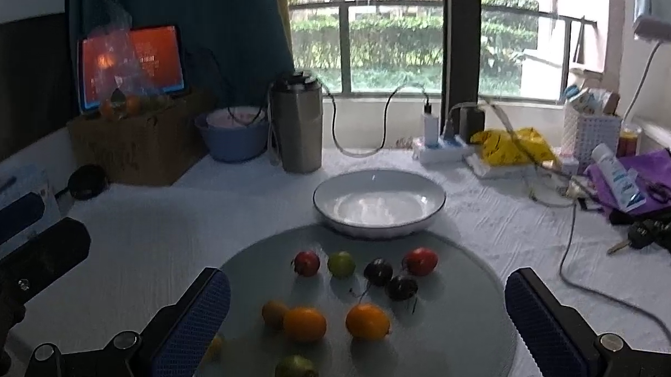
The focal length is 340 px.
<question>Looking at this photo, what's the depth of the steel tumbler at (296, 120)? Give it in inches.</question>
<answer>21.7 inches</answer>
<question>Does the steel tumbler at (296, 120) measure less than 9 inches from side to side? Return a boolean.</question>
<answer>true</answer>
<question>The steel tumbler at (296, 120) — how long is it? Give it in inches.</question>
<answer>7.1 inches</answer>
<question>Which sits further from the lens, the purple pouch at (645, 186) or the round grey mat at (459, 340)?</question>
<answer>the purple pouch</answer>
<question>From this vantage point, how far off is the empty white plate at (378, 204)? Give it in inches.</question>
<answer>18.9 inches</answer>
